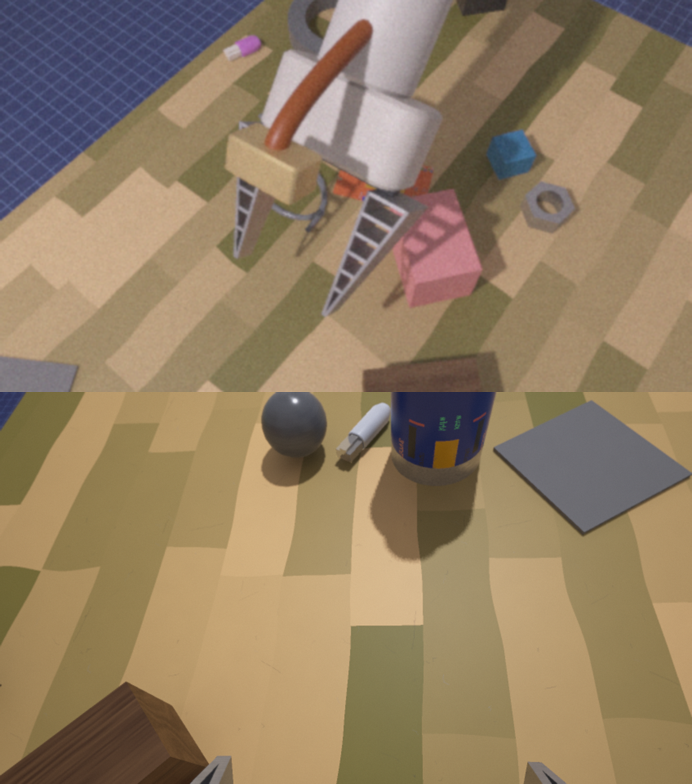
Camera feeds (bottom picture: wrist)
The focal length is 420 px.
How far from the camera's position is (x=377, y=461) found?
0.913ft

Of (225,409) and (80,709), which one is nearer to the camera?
(80,709)

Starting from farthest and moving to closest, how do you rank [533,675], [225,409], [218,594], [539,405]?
[225,409], [539,405], [218,594], [533,675]

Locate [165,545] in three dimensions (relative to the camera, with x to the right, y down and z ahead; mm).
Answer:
(-113, -27, 261)

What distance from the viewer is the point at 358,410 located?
0.305 meters

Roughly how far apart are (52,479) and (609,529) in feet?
1.211

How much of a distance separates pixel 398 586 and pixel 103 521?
0.656 ft

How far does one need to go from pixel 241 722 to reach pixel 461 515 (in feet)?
0.554

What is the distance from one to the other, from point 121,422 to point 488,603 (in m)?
0.305

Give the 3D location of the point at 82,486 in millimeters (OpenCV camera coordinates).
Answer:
(-186, -72, 295)

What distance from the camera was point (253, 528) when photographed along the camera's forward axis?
0.261 meters

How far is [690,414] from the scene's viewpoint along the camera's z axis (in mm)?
271

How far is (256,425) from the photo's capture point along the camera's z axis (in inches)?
12.13

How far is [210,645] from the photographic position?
224 mm

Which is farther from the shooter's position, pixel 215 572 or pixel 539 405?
pixel 539 405

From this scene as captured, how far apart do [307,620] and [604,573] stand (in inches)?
6.31

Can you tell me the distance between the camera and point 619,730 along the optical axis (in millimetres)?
185

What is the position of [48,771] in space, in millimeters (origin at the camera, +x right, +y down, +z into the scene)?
(-113, 70, 159)

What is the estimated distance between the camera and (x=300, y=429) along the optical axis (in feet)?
0.836

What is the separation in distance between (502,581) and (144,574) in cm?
20.8

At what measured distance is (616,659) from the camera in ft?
0.655

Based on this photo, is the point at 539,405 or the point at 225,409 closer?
the point at 539,405

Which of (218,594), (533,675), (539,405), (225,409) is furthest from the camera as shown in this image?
(225,409)
